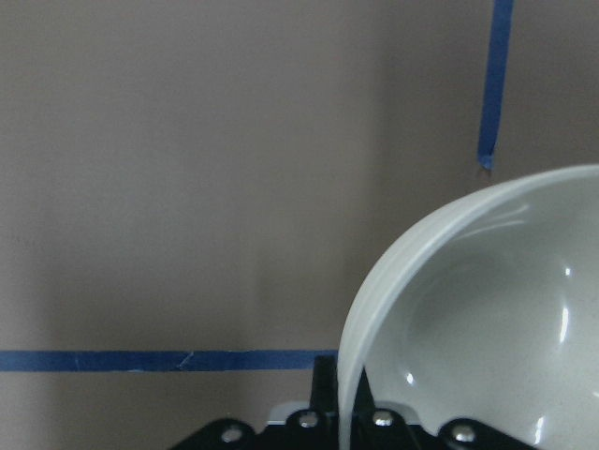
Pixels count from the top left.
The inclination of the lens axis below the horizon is 80 degrees.
